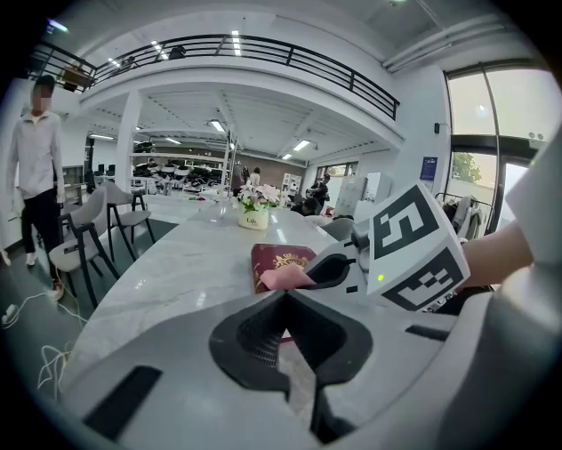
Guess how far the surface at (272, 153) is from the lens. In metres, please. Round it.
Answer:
Approx. 5.0 m
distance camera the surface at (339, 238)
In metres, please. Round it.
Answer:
Approx. 1.0 m
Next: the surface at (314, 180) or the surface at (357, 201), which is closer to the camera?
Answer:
The surface at (357, 201)
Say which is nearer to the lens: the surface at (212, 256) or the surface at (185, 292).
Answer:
The surface at (185, 292)
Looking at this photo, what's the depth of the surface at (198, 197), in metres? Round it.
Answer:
Approx. 2.5 m
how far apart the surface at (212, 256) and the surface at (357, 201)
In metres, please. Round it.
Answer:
Approx. 3.4 m
